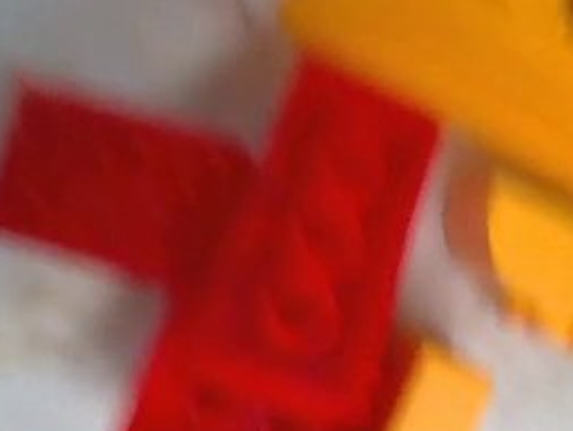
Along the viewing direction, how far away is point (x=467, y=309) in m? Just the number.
0.199
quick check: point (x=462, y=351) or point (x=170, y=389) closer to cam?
point (x=170, y=389)
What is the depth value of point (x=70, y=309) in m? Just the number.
0.191
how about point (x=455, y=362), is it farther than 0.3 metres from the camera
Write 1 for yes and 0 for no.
0
